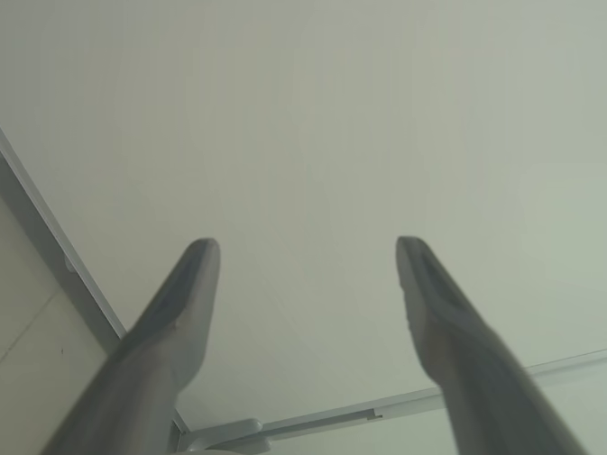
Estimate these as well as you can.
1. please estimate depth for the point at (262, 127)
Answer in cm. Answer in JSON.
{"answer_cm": 63}
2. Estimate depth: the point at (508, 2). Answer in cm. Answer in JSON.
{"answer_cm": 52}
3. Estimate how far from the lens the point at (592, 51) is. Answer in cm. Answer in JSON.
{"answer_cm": 55}
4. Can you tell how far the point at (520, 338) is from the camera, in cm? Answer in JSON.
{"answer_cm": 85}
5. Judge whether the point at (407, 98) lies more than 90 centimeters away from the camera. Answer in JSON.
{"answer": false}
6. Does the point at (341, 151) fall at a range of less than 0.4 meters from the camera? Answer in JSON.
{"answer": false}
